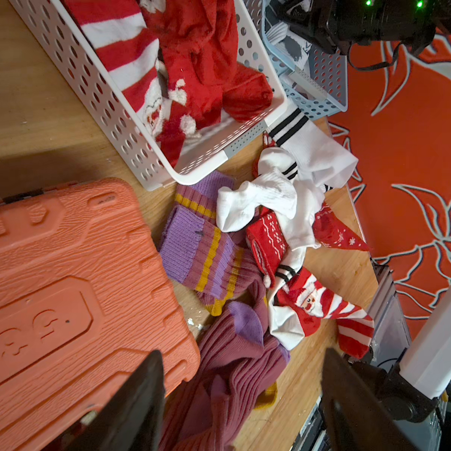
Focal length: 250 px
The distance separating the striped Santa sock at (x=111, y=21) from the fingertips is twenty-five centimetres.
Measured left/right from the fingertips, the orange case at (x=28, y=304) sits fourteen centimetres to the left.
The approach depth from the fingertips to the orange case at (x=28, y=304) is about six centimetres.
